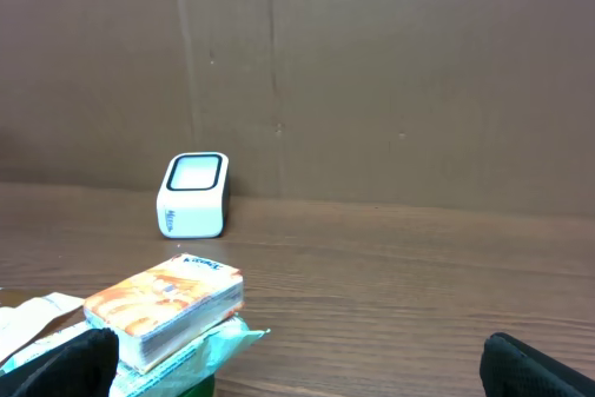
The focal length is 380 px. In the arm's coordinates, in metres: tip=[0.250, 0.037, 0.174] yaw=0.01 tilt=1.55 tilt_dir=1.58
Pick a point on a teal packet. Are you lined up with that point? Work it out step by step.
Teal packet: at (143, 392)
Spot straight below the gripper: below the picture
Offset right in the picture ≈ -0.078 m
Offset up in the picture ≈ 0.057 m
Picture right, in the arm's axes = (cos(yaw), sin(yaw)) = (cos(0.01), sin(0.01)) = (1.000, 0.010)
Picture up, in the arm's axes = (-sin(yaw), cos(yaw)) = (-0.010, 1.000)
Move = offset right × picture right + offset up × picture up = -0.078 × (1.000, 0.010) + 0.057 × (-0.010, 1.000) = (-0.079, 0.056) m
Goal = tip + move = (0.250, 0.037) + (-0.079, 0.056) = (0.171, 0.093) m
Distance to move = √((-0.079)² + 0.056²) = 0.097 m
Lined up (within 0.02 m)? 0.097 ≥ 0.02, so no
